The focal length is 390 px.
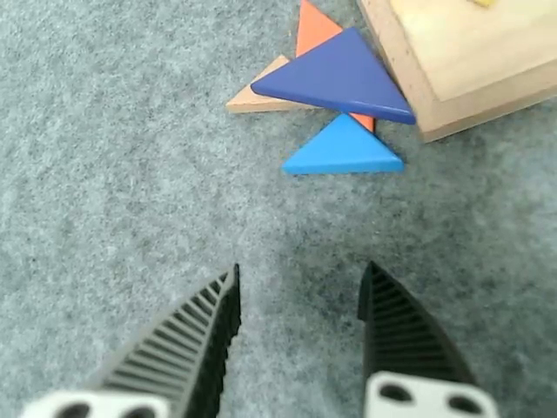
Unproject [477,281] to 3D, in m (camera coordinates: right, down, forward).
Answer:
(0.067, 0.025, 0.128)

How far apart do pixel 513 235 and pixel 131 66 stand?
0.580 feet

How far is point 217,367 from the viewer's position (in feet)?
0.31

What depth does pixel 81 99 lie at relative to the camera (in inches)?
7.75

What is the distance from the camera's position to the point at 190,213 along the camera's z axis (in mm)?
164

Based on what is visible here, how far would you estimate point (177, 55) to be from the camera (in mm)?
187

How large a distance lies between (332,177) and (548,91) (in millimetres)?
75

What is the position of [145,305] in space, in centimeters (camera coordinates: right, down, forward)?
(-5.0, 4.1, 16.0)

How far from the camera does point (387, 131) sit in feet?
0.48

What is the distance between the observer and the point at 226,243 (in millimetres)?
156

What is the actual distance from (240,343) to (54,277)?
9.2 cm

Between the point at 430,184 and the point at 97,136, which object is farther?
the point at 97,136

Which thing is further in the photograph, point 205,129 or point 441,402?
point 205,129

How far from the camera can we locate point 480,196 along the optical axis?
0.13 m

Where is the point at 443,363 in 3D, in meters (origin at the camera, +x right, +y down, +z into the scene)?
(0.038, 0.034, 0.086)

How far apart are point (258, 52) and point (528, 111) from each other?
0.11 m

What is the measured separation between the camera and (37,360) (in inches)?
6.62

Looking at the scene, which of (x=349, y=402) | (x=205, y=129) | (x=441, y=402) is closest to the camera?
(x=441, y=402)

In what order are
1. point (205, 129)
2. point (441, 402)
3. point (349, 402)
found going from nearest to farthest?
point (441, 402), point (349, 402), point (205, 129)

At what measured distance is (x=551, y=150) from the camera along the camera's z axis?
0.13m

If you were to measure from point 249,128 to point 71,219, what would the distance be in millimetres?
92

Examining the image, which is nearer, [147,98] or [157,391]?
[157,391]

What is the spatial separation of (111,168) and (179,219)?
1.76 inches
